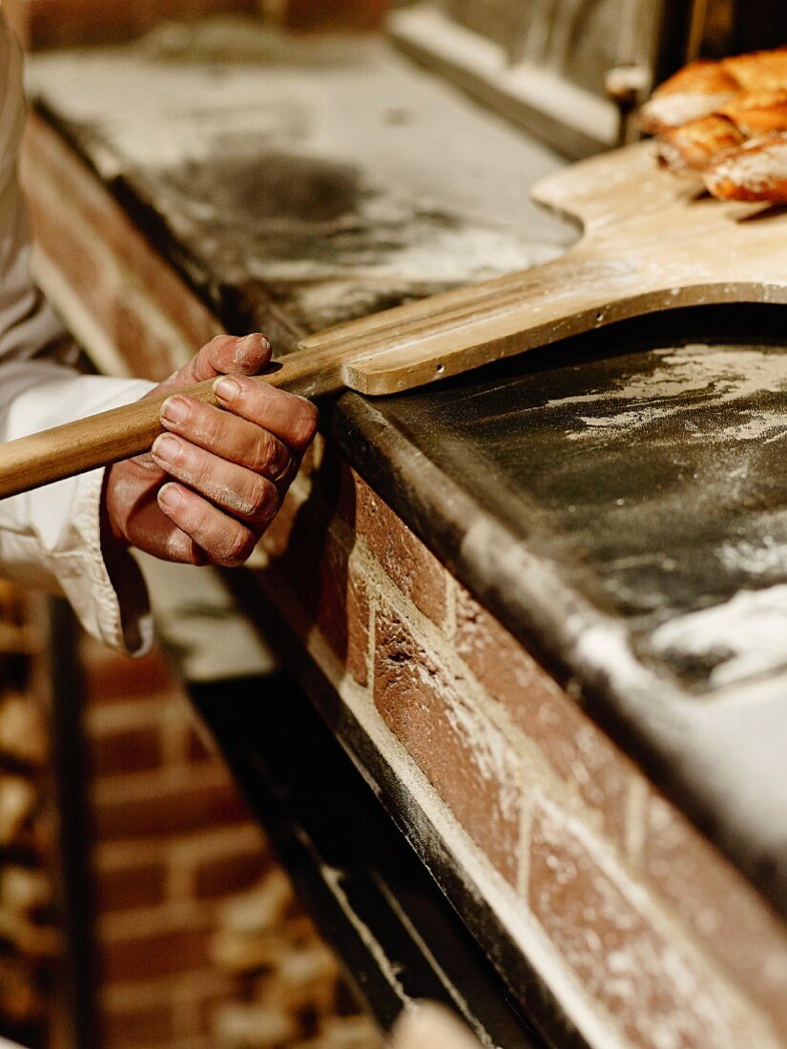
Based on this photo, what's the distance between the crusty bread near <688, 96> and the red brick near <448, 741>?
approx. 43.6 centimetres

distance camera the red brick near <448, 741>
approx. 88.5 centimetres

